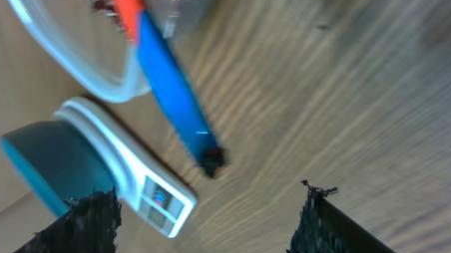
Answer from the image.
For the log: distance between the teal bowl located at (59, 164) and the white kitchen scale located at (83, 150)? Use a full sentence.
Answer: The 3D distance between the teal bowl located at (59, 164) and the white kitchen scale located at (83, 150) comes to 1.2 inches.
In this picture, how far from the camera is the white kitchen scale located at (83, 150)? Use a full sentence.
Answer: The estimated depth of the white kitchen scale located at (83, 150) from the camera is 14.0 inches.
